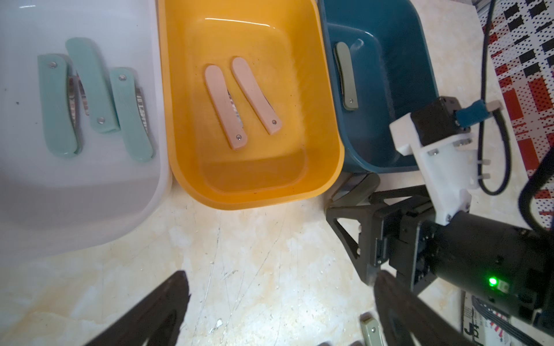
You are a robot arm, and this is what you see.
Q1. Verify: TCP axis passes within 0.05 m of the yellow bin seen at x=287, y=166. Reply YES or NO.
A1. YES

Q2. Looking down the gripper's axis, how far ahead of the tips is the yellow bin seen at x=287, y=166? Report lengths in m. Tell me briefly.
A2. About 0.160 m, forward only.

